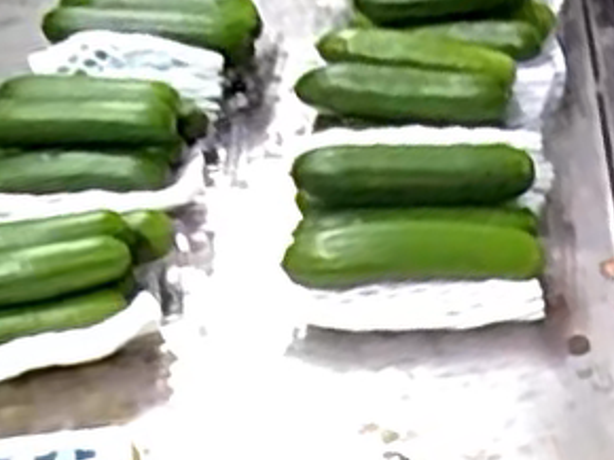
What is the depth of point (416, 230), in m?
0.67
